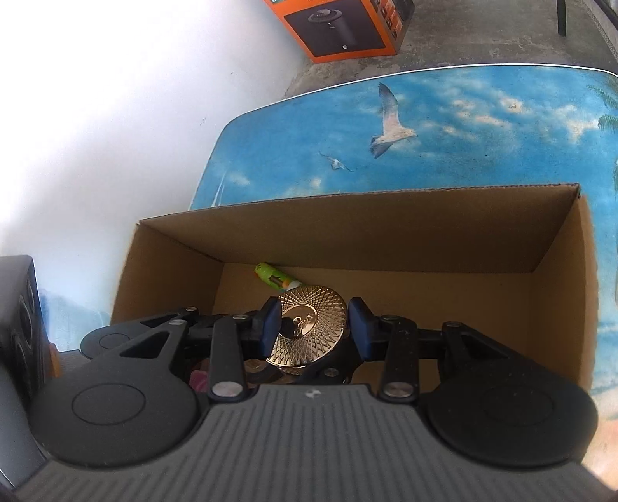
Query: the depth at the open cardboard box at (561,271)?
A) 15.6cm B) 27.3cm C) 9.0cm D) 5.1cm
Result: C) 9.0cm
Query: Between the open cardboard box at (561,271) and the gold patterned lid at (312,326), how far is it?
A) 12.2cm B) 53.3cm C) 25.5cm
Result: A) 12.2cm
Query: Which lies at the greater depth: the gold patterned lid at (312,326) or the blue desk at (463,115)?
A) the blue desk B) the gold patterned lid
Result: A) the blue desk
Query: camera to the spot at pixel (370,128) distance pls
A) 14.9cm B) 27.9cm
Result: B) 27.9cm
